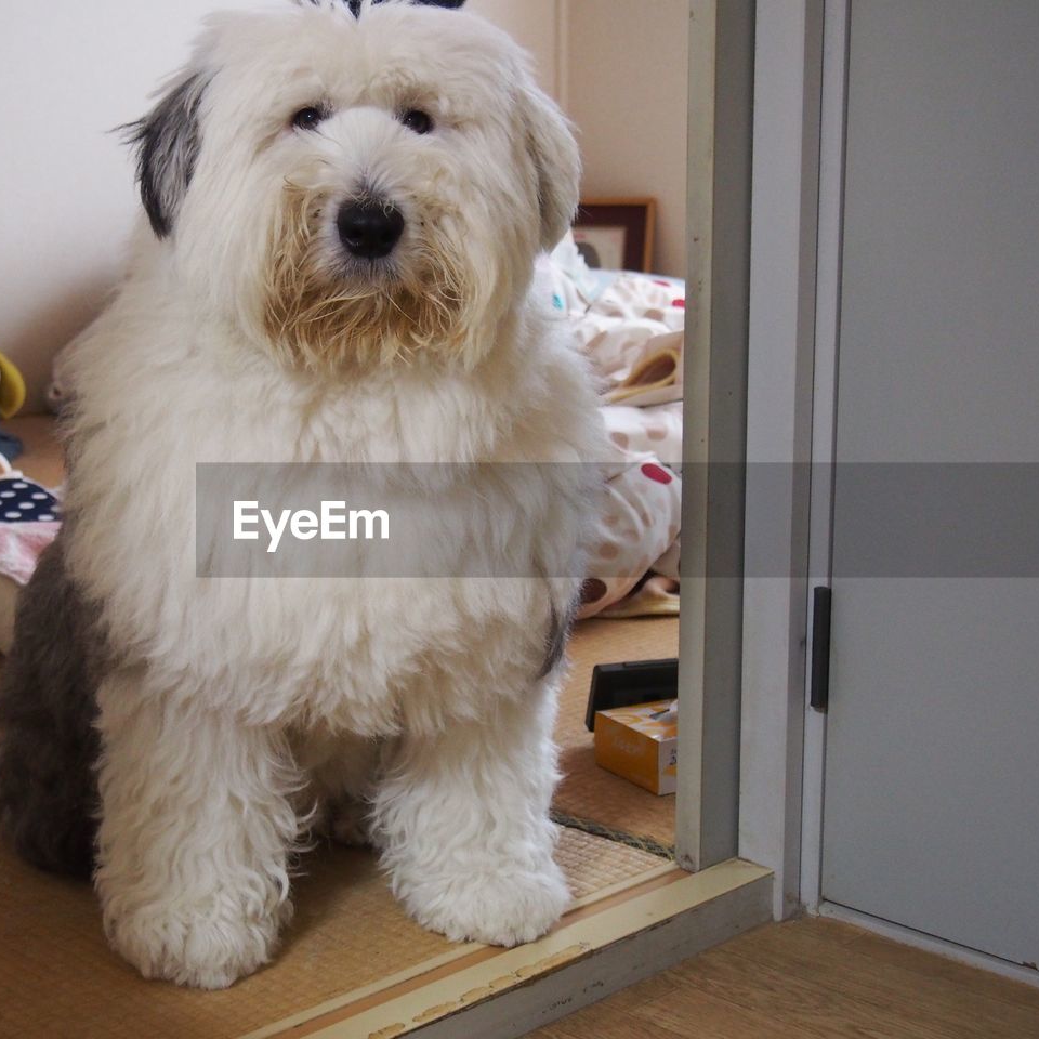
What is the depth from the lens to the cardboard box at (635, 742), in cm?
203.1
